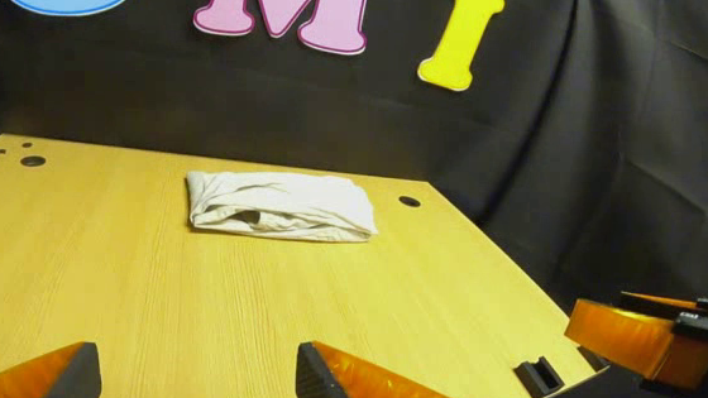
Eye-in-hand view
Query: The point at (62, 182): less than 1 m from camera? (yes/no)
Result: yes
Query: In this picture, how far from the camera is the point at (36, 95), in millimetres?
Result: 616 mm from the camera.
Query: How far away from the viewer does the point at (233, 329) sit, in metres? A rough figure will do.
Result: About 0.44 m.
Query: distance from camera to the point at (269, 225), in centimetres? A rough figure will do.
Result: Depth: 65 cm.
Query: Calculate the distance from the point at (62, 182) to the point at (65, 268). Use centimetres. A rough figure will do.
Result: Around 27 cm, point to point.
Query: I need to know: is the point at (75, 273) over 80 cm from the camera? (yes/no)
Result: no
